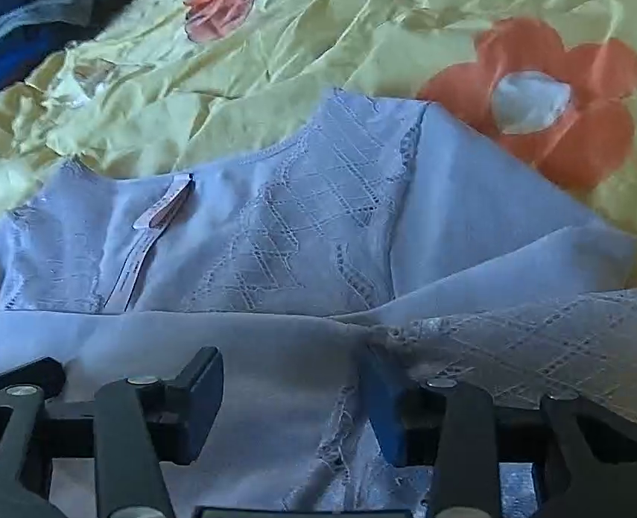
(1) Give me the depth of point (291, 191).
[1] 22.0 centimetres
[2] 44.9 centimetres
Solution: [1]
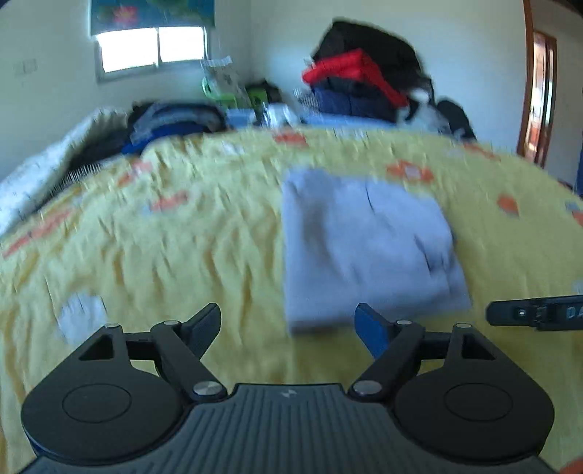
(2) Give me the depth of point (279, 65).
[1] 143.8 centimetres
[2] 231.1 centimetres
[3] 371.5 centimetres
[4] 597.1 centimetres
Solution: [2]
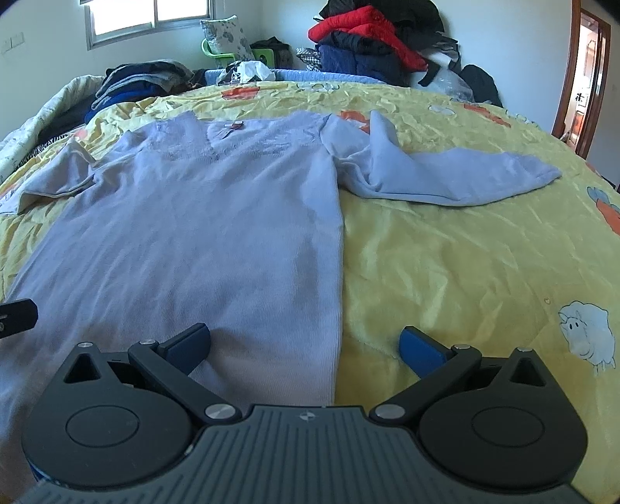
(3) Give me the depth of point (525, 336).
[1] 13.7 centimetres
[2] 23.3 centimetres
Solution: [1]
